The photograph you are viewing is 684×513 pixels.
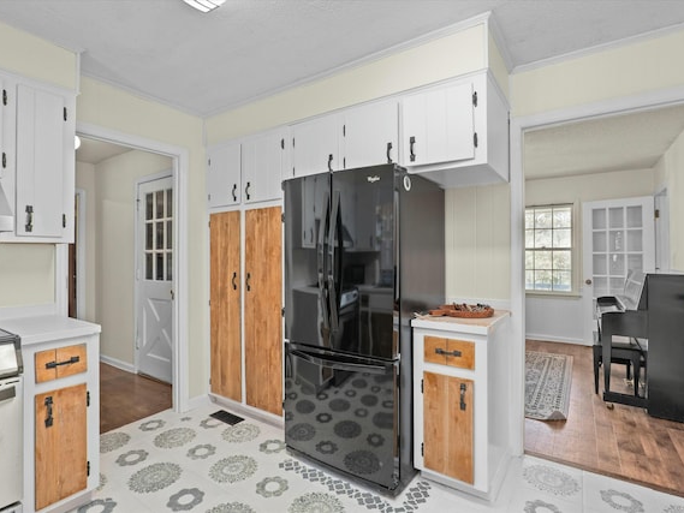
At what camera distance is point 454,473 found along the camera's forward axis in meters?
2.13

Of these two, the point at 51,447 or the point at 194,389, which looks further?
the point at 194,389

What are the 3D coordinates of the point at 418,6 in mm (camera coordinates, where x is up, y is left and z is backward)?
(1263, -386, -2010)

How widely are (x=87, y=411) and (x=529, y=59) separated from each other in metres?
3.28

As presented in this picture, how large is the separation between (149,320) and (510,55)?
401 cm

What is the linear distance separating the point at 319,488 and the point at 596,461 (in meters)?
1.77

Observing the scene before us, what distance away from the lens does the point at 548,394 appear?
3.73m

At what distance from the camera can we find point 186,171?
3.40 m

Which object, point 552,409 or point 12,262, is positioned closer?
point 12,262

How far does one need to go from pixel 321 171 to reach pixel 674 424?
3354 millimetres

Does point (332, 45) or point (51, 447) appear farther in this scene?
point (332, 45)

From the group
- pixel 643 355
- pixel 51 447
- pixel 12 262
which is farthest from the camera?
pixel 643 355

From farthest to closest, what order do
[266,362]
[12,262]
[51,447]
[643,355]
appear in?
[643,355], [266,362], [12,262], [51,447]

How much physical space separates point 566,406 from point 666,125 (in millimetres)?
2791

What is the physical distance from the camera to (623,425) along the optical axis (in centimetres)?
310

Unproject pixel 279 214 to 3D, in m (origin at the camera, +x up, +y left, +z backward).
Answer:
(0.31, 0.47, -2.93)

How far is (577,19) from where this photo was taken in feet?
6.91

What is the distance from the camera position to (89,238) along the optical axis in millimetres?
4679

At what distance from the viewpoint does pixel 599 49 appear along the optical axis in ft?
7.78

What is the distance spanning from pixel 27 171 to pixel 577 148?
199 inches

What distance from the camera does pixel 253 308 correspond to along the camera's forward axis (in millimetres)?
3076

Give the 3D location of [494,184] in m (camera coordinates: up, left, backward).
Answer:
(0.48, -1.01, -2.65)

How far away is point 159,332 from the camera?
4058mm
